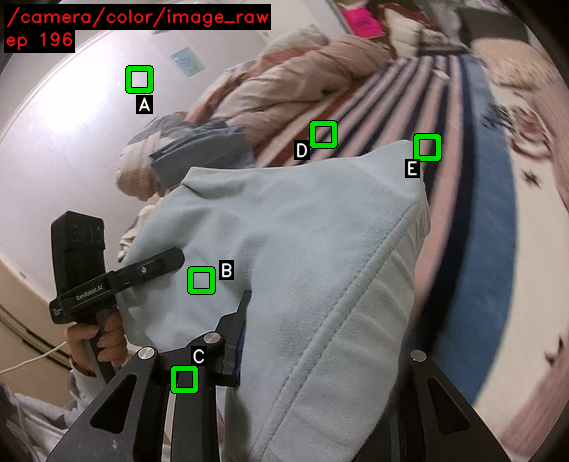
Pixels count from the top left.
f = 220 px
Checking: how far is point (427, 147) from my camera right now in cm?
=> 29.5 cm
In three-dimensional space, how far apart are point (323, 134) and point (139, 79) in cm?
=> 247.2 cm
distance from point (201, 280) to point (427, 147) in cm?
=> 40.0 cm
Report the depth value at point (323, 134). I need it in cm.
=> 51.0 cm
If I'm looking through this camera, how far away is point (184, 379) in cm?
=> 5.7 cm
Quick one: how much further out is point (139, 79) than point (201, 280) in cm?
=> 136.3 cm
